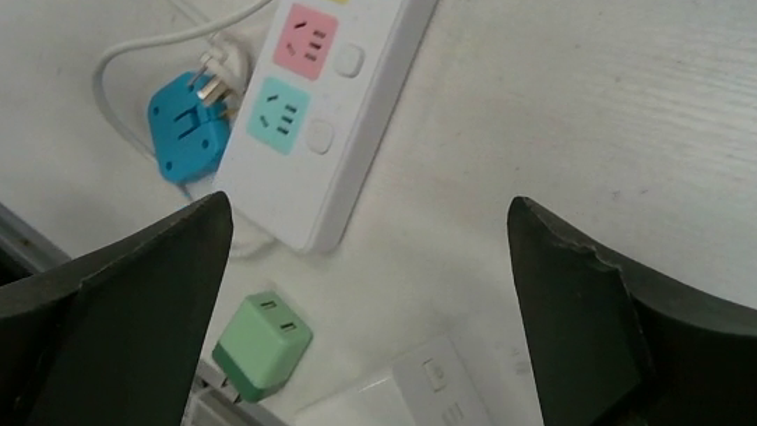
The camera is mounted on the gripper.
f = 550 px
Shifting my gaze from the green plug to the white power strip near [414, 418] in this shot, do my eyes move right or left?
Right
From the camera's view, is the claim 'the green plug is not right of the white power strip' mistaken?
No
